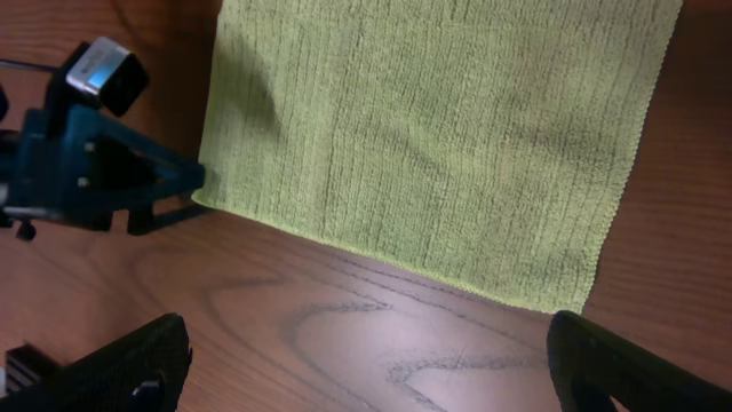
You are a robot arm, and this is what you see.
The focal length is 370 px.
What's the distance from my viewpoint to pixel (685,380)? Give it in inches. 2.4 in
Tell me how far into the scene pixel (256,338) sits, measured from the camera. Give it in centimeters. 31.4 cm
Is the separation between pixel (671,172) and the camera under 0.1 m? no
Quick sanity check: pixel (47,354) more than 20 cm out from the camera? yes
